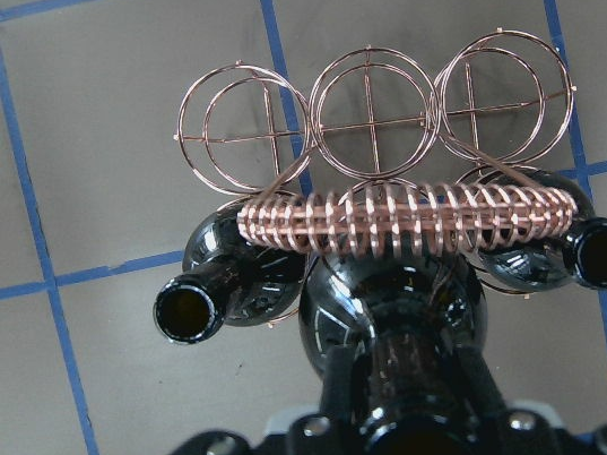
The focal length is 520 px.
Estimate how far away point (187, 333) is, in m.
0.209
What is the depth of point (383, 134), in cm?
45.8
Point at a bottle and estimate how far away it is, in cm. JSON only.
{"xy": [234, 282], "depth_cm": 23.7}
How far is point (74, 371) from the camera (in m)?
0.476
